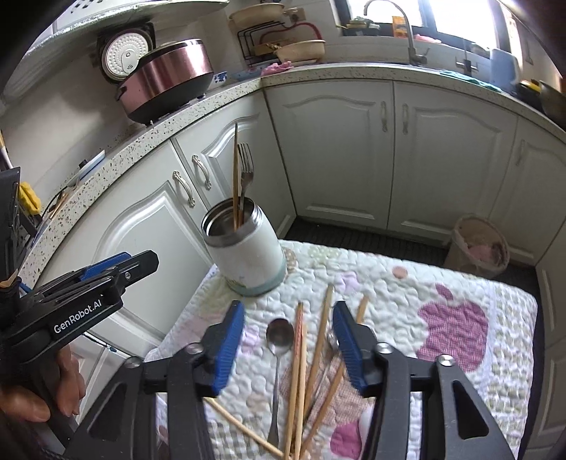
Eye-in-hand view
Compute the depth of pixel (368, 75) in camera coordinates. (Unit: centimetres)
About 45.2 centimetres.
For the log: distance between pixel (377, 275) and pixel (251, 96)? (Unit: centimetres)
About 68.1 centimetres.
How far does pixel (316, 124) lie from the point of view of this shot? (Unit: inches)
About 27.1 inches.
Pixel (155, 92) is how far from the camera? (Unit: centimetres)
About 39.1 centimetres.
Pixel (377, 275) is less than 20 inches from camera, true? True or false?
True.
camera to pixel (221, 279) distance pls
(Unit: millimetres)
About 375 millimetres.
